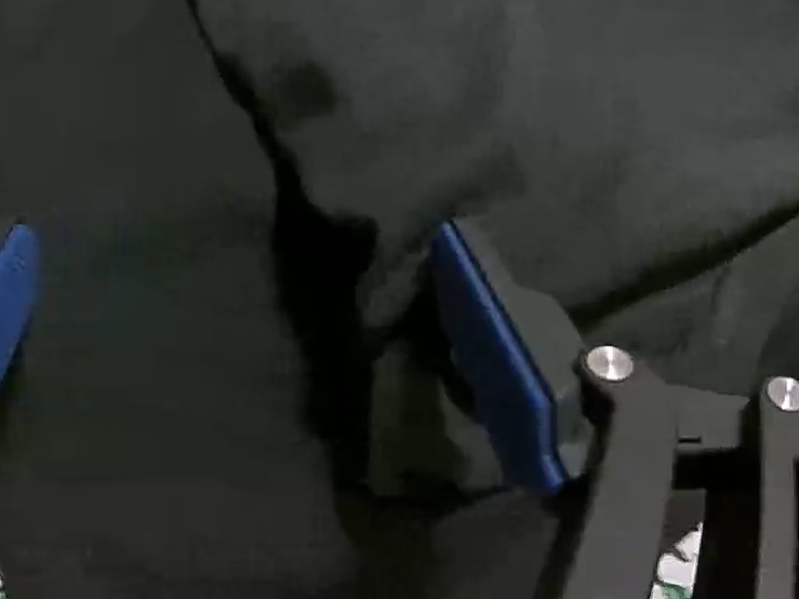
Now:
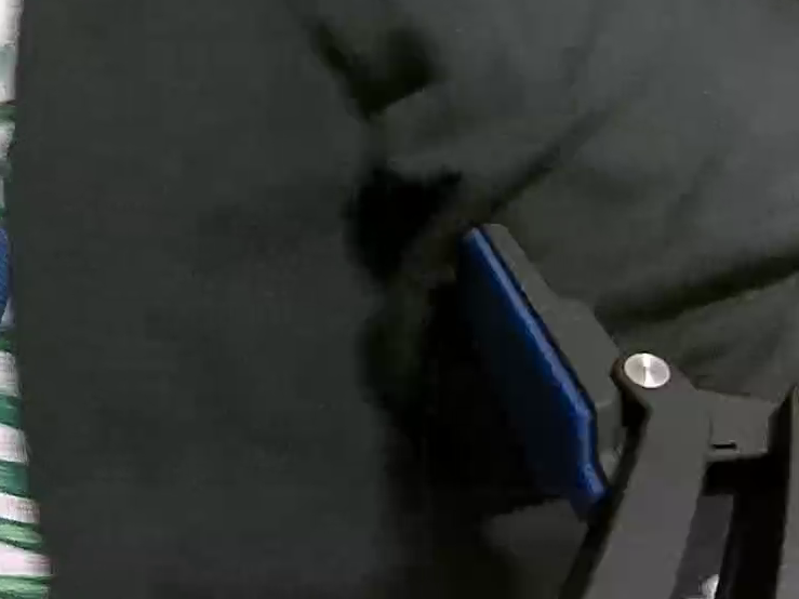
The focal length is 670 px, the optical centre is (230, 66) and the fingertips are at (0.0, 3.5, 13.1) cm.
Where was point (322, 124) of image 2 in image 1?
[234, 159]
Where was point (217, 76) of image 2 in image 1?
[126, 123]
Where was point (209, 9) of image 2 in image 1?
[116, 58]
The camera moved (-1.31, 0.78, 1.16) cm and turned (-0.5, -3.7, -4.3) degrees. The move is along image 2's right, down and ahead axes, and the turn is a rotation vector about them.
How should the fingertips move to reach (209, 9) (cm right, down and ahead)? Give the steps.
In image 1: (116, 58)
Lens distortion: small
Without the rotation = (116, 58) rotated by (0.5, 3.7, 4.3) degrees = (161, 45)
Disparity in x = 161 − 209 = -48 px
Pixels from centre = 161 − 230 = -69 px
Depth = (focal length × move right − pixels from centre × move ahead) / disparity = (670 × (-1.31) − (-69) × 1.16) / (-48) = (-877.7 − (-80.04)) / (-48) = -797.66 / (-48) = 16.6 cm
Right of the camera = (x − centre x) × depth / focal length = (209 − 230) × 16.6 / 670 = -0.5 cm
Down from the camera = (y − centre y) × depth / focal length = (9 − 66) × 16.6 / 670 = -1.4 cm
Offset = (right, down, depth) − fingertips = (-0.5, -1.4, 16.6) − (0.0, 3.5, 13.1) = (-0.5, -4.9, 3.5) cm
Would closing now pinch that exact spot? no
